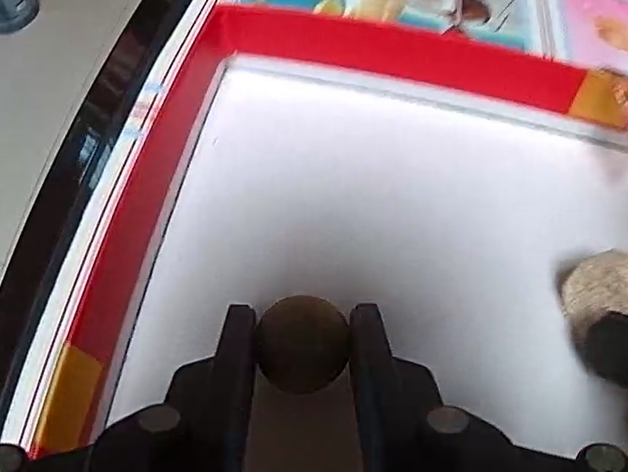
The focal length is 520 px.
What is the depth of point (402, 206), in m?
0.15
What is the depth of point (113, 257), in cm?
12.0
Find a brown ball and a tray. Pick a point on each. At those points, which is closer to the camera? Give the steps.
Brown ball: at (302, 343), depth ≈ 11.3 cm
Tray: at (390, 48), depth ≈ 16.1 cm
Compare the depths: 11.3 < 16.1
Closer to the camera: brown ball
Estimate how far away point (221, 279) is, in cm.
14.1
